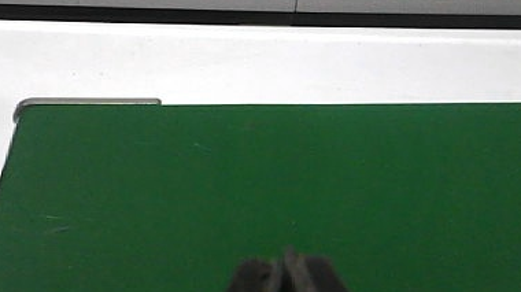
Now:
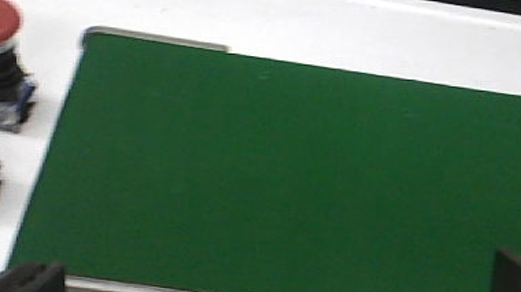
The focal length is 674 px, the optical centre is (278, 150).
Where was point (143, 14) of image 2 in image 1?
[80, 80]
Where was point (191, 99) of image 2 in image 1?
[128, 156]
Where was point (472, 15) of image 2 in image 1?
[402, 35]
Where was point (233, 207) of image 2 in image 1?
[180, 256]
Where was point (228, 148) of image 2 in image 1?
[169, 199]
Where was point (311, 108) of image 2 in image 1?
[248, 148]
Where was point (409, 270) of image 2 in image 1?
[360, 291]
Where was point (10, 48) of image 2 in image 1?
out of view
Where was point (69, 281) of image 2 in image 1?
out of view
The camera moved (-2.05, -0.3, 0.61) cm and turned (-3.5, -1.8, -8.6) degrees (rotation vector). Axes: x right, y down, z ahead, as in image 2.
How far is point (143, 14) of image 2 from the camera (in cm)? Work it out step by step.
Same point in image 1: (80, 80)
Lens distortion: small
With the camera's turn undone = (80, 80) rotated by (3.5, 1.8, 8.6) degrees = (117, 12)
Parallax in x = 117 - 143 = -26 px
Pixels from centre = 117 - 278 = -161 px
Depth = (focal length · move right - pixels from centre · move ahead) / parallax = (674 · (-2.05) - (-161) · 0.61) / (-26) = (-1381.7 - (-98.21)) / (-26) = -1283.49 / (-26) = 49.4 cm
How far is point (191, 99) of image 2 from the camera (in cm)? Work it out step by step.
Same point in image 1: (128, 156)
Lens distortion: small
With the camera's turn undone = (128, 156) rotated by (3.5, 1.8, 8.6) degrees = (154, 94)
Parallax in x = 154 - 191 = -37 px
Pixels from centre = 154 - 278 = -124 px
Depth = (focal length · move right - pixels from centre · move ahead) / parallax = (674 · (-2.05) - (-124) · 0.61) / (-37) = (-1381.7 - (-75.64)) / (-37) = -1306.06 / (-37) = 35.3 cm
